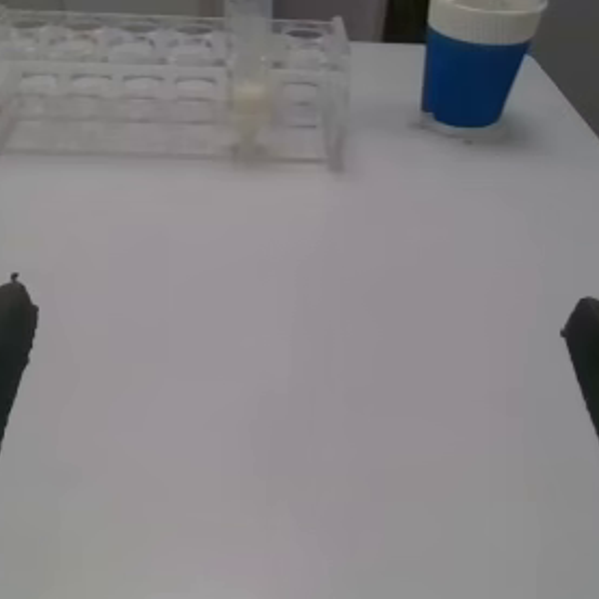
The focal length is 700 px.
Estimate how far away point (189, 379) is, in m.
0.316
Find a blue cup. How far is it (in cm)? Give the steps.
Location: (485, 9)
Opposite edges: (427, 50), (521, 60)
Span in the image = √((521 − 427)² + (60 − 50)²) = 95 px
Physical span ≈ 6.3 cm
Depth = focal length × physical span / span in the image = 700 × 6.3 / 95 = 46.4 cm
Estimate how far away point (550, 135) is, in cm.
51.1
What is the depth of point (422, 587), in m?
0.242
